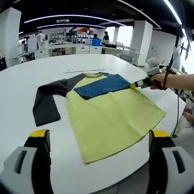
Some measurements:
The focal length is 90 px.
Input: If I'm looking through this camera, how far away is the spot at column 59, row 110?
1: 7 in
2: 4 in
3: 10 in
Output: 3
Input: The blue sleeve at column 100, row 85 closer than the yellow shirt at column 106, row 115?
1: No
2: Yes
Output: 1
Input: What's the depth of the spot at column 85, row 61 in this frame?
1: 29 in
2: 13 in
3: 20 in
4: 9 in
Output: 1
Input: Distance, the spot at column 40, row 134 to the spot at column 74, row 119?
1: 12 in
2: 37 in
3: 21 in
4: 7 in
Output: 4
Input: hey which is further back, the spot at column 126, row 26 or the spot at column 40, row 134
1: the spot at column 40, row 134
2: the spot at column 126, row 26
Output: 2
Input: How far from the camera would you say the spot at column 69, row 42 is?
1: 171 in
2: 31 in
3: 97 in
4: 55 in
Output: 1
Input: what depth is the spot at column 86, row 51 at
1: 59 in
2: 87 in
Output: 2
